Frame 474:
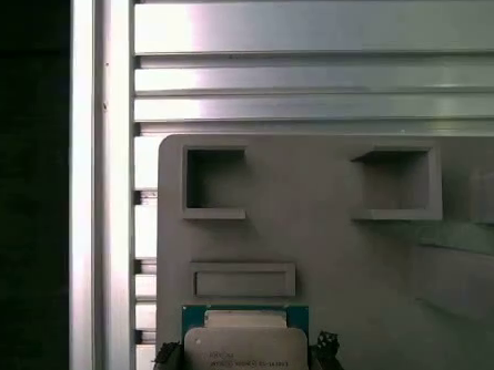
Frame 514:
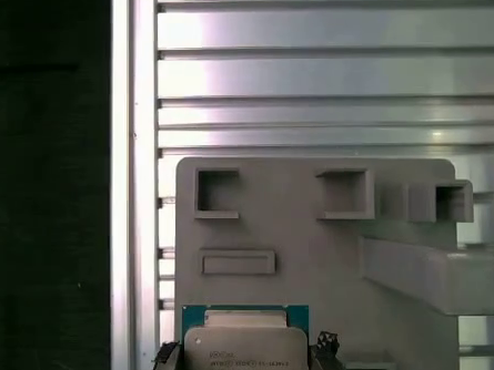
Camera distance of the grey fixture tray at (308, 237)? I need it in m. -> It's about 0.343 metres away.
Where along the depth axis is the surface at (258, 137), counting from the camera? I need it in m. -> The camera is 0.353 metres from the surface at (258, 137).
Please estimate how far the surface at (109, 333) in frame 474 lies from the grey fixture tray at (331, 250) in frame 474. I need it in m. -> It comes to 0.135 metres.
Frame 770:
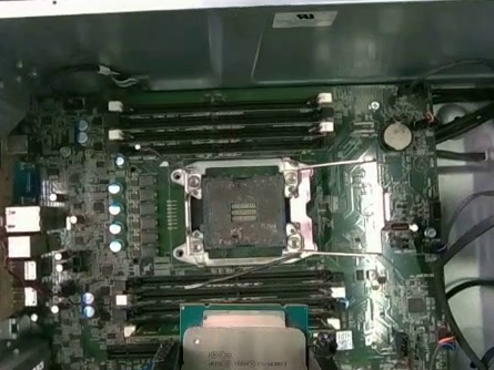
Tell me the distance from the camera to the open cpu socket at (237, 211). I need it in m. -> Its depth is about 0.318 metres.
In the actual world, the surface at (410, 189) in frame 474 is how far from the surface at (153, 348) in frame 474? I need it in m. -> Straight line: 0.165 metres.
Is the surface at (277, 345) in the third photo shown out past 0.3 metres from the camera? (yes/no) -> No
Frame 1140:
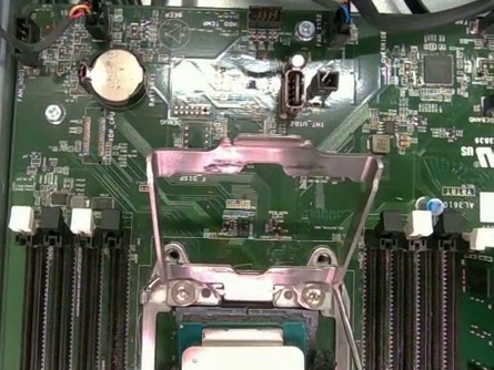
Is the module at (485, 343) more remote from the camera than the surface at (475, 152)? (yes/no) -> No
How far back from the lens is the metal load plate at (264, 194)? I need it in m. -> It's roughly 0.168 metres from the lens.
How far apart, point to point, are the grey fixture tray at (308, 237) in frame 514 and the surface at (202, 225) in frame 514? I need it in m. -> It's about 0.083 metres.
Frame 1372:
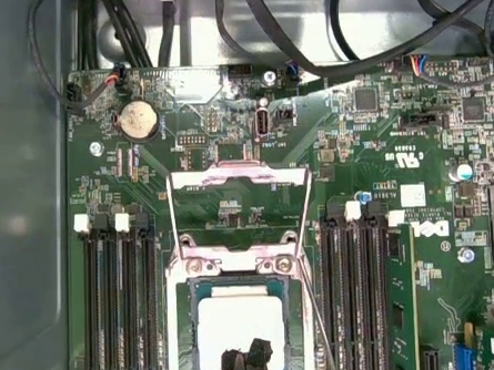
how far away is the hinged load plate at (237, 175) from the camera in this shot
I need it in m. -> 0.234 metres or so.
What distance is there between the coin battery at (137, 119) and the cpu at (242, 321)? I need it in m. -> 0.120 metres or so.
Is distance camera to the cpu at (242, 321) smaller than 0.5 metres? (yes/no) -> Yes
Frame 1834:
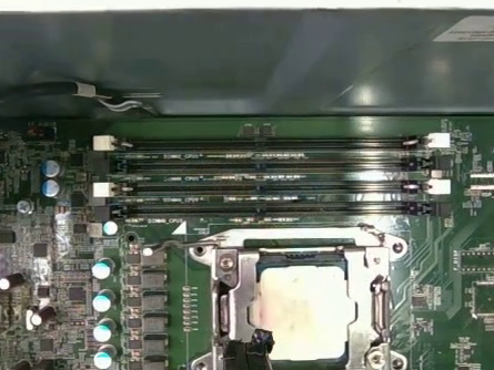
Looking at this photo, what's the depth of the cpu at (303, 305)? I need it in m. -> It's 0.205 metres away.
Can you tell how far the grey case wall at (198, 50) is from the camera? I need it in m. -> It's 0.117 metres away.
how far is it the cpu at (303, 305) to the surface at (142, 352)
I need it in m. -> Around 0.078 metres.
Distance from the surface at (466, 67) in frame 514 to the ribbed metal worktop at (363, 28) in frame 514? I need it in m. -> Best guess: 0.089 metres.
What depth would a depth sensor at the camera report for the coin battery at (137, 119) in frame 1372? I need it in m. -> That's 0.232 metres.
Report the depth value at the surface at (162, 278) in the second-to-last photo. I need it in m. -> The surface at (162, 278) in the second-to-last photo sits about 0.232 metres away.
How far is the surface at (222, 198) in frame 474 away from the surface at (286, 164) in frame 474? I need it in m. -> Close to 0.041 metres.
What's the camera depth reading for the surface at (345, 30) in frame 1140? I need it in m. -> Somewhere near 0.162 metres.
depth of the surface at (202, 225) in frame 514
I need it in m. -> 0.340 metres or so.
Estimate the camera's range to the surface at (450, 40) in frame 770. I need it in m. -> About 0.250 metres from the camera.
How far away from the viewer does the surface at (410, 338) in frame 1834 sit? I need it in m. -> The surface at (410, 338) in frame 1834 sits about 0.218 metres away.
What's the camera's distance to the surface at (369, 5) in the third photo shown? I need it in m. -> It's about 0.182 metres away.
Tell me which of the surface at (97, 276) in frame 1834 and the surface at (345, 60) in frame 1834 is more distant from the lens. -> It would be the surface at (97, 276) in frame 1834.
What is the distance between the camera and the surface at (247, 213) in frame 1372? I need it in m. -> That's 0.238 metres.
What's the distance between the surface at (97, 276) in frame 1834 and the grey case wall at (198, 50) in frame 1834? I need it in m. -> It's about 0.125 metres.
